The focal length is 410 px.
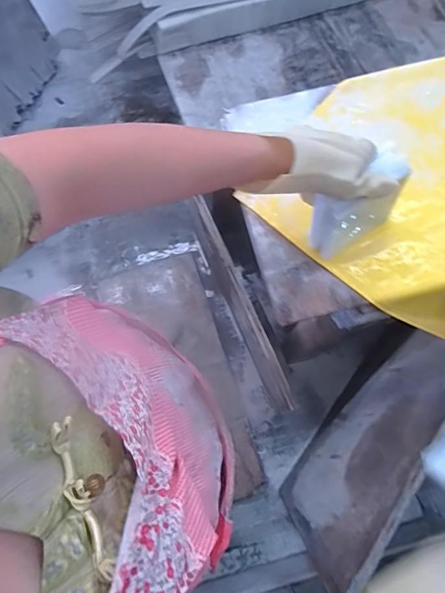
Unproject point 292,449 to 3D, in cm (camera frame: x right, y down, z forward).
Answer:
(19.6, 42.1, 121.1)

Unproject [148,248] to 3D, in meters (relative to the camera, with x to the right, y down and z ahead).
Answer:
(-0.243, -0.160, 1.339)

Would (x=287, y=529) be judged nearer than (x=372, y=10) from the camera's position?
Yes

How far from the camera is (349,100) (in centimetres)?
54.9

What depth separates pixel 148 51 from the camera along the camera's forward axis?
4.062ft

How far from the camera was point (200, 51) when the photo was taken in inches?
47.13

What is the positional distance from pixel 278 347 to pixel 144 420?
1014mm

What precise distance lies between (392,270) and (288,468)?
86.2cm

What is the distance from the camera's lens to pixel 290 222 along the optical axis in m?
0.533

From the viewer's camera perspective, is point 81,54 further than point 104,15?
Yes

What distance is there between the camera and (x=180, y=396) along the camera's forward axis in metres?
0.398

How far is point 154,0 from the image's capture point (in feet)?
3.636

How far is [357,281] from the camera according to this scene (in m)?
0.486

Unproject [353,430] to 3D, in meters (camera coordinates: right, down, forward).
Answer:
(0.286, 0.286, 0.942)

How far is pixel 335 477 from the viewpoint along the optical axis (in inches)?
34.59

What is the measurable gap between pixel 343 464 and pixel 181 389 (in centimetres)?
60.2

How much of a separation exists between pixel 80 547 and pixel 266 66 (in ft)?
4.303

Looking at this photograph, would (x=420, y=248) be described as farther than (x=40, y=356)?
Yes

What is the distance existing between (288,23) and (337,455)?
125.5 centimetres

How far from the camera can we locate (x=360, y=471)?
0.770 m

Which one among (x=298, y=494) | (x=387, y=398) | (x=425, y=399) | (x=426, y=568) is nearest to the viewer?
(x=426, y=568)

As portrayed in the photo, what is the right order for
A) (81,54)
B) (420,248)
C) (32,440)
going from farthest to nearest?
(81,54)
(420,248)
(32,440)

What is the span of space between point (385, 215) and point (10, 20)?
56.85 inches
